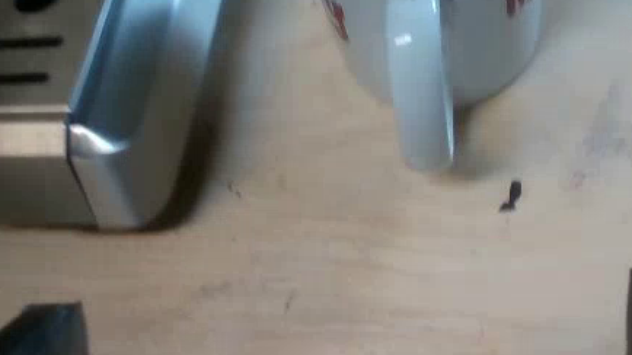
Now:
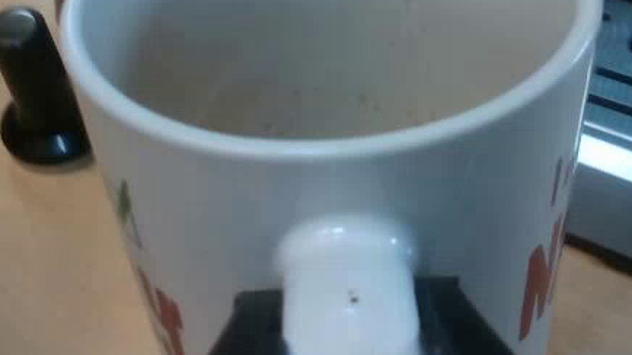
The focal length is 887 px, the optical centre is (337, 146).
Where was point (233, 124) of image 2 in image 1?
out of view
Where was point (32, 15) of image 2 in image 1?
out of view
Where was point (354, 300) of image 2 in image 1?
moved
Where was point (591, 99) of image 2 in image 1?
out of view
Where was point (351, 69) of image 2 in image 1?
out of view
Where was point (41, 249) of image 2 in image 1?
out of view
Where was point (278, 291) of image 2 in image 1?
on the gripper
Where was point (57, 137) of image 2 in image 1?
out of view
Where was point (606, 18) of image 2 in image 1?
out of view
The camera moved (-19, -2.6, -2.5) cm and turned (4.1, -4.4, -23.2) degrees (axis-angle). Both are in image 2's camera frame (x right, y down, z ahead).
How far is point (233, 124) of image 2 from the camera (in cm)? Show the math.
Same point in image 1: out of view, so can't triangulate
Depth: about 18.2 cm
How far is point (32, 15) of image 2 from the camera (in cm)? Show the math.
Same point in image 1: out of view, so can't triangulate
Depth: about 37.2 cm
